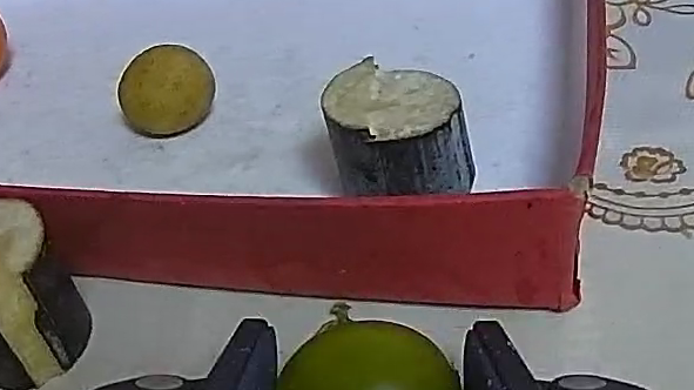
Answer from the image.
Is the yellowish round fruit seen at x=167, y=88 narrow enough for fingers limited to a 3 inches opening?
Yes.
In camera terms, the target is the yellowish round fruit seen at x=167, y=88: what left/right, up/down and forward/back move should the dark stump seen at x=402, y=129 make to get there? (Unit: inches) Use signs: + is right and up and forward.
-2.8, 0.5, 2.2
